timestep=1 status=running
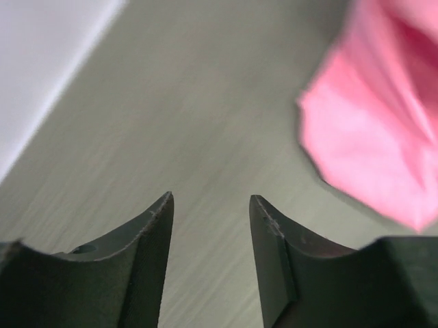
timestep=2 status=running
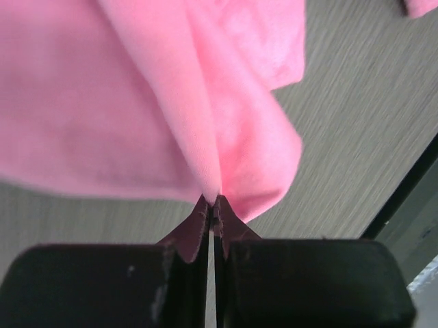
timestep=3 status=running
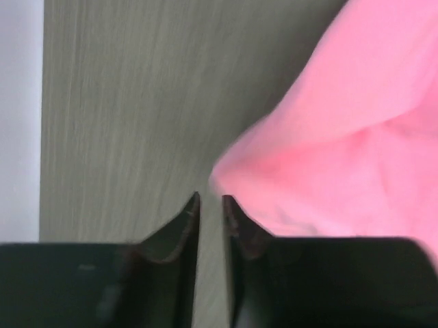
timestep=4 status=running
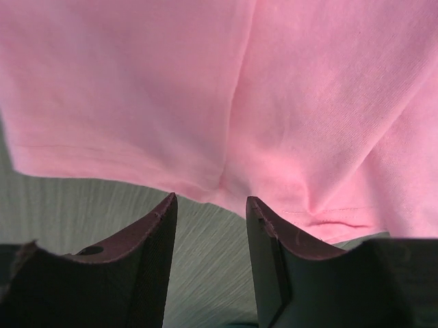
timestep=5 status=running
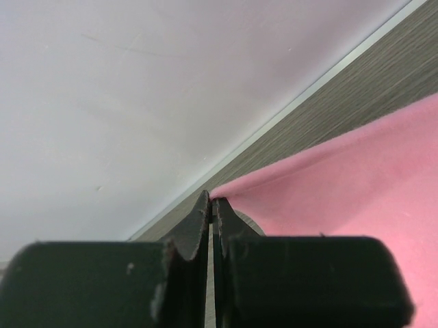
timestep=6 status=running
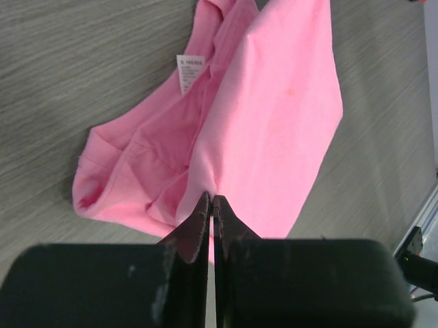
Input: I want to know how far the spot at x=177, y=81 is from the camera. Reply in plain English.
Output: From where the picture was taken, the spot at x=177, y=81 is about 23.7 centimetres away.
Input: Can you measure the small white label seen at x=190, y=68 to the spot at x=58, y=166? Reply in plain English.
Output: The estimated distance from the spot at x=58, y=166 to the small white label seen at x=190, y=68 is 13.5 centimetres.
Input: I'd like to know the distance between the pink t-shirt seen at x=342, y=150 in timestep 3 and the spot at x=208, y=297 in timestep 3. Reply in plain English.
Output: Straight-line distance, the pink t-shirt seen at x=342, y=150 in timestep 3 to the spot at x=208, y=297 in timestep 3: 24.5 centimetres.
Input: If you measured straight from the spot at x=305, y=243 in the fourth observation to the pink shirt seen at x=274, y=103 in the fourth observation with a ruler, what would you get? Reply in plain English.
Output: The Euclidean distance from the spot at x=305, y=243 in the fourth observation to the pink shirt seen at x=274, y=103 in the fourth observation measures 8.1 centimetres.
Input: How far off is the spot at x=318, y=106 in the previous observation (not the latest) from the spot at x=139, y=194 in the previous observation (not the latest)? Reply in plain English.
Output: The Euclidean distance from the spot at x=139, y=194 in the previous observation (not the latest) to the spot at x=318, y=106 in the previous observation (not the latest) measures 23.1 centimetres.
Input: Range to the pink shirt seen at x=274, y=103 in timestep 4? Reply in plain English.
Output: The photo places the pink shirt seen at x=274, y=103 in timestep 4 at a depth of 13.8 centimetres.
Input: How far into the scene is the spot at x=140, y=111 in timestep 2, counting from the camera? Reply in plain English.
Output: The spot at x=140, y=111 in timestep 2 appears at a camera distance of 15.3 centimetres.
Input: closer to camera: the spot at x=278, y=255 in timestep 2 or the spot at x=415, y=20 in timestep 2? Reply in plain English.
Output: Of the two, the spot at x=278, y=255 in timestep 2 and the spot at x=415, y=20 in timestep 2, the one nearest the camera is the spot at x=278, y=255 in timestep 2.
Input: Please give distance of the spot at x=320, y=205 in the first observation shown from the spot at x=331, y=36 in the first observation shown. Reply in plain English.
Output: distance from the spot at x=320, y=205 in the first observation shown to the spot at x=331, y=36 in the first observation shown is roughly 24.6 centimetres
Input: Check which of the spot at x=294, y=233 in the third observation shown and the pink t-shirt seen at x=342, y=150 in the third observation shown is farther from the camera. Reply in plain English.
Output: Out of the spot at x=294, y=233 in the third observation shown and the pink t-shirt seen at x=342, y=150 in the third observation shown, the one further from the camera is the spot at x=294, y=233 in the third observation shown.
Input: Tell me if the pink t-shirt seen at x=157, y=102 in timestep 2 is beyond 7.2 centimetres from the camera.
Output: Yes
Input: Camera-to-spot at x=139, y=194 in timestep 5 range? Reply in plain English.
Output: Measured from the camera, the spot at x=139, y=194 in timestep 5 is 33.8 centimetres away.
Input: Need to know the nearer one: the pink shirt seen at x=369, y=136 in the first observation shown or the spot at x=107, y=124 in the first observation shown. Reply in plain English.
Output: Of the spot at x=107, y=124 in the first observation shown and the pink shirt seen at x=369, y=136 in the first observation shown, the one nearer the lens is the pink shirt seen at x=369, y=136 in the first observation shown.
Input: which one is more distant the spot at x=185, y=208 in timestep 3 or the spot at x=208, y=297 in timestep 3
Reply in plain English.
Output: Of the spot at x=185, y=208 in timestep 3 and the spot at x=208, y=297 in timestep 3, the one farther from the camera is the spot at x=208, y=297 in timestep 3.
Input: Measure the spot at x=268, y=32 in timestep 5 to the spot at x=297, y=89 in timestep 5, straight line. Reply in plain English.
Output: A straight line from the spot at x=268, y=32 in timestep 5 to the spot at x=297, y=89 in timestep 5 would be 8.3 centimetres long.
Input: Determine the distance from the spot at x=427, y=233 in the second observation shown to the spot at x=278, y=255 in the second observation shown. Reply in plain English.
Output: The real-world distance between the spot at x=427, y=233 in the second observation shown and the spot at x=278, y=255 in the second observation shown is approximately 33.3 centimetres.
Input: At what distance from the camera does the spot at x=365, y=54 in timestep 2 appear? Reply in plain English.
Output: The depth of the spot at x=365, y=54 in timestep 2 is 16.9 centimetres.
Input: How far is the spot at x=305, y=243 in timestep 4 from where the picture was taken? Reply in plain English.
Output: The camera sees the spot at x=305, y=243 in timestep 4 at a depth of 7.8 centimetres.
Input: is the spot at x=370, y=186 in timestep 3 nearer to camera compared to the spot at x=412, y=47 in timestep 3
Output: No
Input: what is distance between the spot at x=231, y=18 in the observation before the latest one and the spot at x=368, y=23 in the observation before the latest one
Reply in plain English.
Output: As the crow flies, the spot at x=231, y=18 in the observation before the latest one to the spot at x=368, y=23 in the observation before the latest one is 13.3 centimetres.
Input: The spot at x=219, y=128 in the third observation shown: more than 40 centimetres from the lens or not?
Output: No
